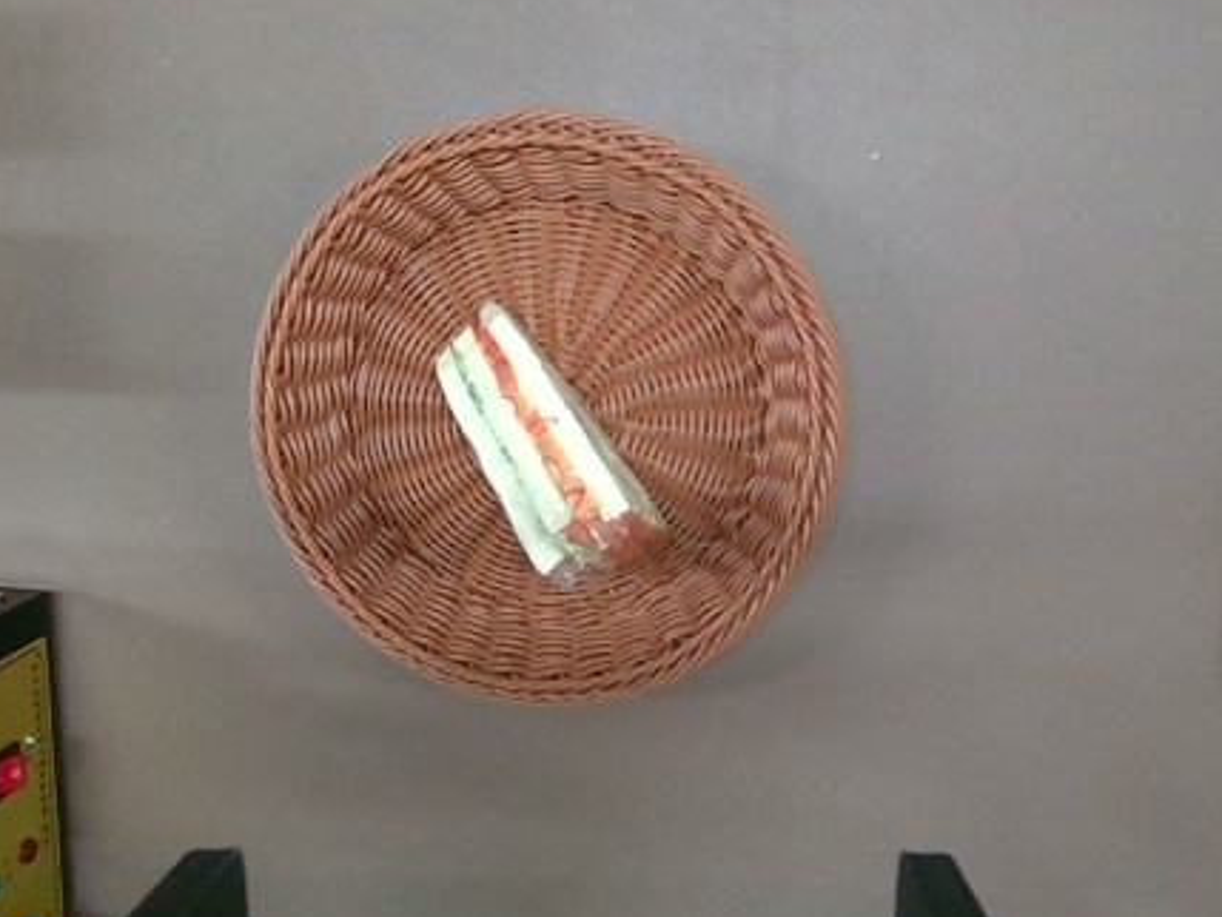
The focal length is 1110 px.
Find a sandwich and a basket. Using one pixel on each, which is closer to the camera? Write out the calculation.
Sandwich: at (545, 448), depth ~ 50.5 cm
Basket: at (348, 516), depth ~ 58.8 cm
Comparison: 50.5 < 58.8
Closer: sandwich
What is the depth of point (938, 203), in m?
0.57
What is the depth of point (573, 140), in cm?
51.6
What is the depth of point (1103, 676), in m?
0.62
